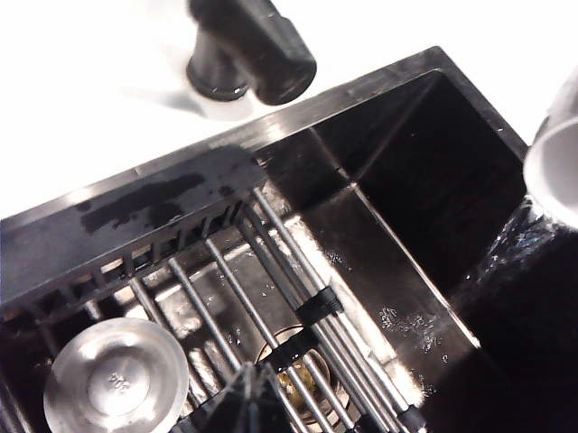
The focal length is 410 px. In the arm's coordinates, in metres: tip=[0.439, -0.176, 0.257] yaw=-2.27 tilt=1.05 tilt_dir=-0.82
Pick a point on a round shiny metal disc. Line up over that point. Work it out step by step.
Round shiny metal disc: at (119, 378)
Going straight down, the gripper lands at: (217, 425)
Offset right in the picture: about -0.061 m
Offset up in the picture: about 0.027 m
Picture right, in the arm's axes = (cos(yaw), sin(yaw)) = (cos(-2.27), sin(-2.27)) = (-0.644, -0.765)
Picture up, in the arm's axes = (-sin(yaw), cos(yaw)) = (0.765, -0.644)
Move = offset right * picture right + offset up * picture up = -0.061 * (-0.644, -0.765) + 0.027 * (0.765, -0.644) = (0.060, 0.029) m
Goal = tip + move = (0.439, -0.176) + (0.060, 0.029) = (0.499, -0.147) m
Length of the move = sqrt(0.060^2 + 0.029^2) = 0.067 m
Already lined up (within 0.02 m)? 0.067 >= 0.02, so no
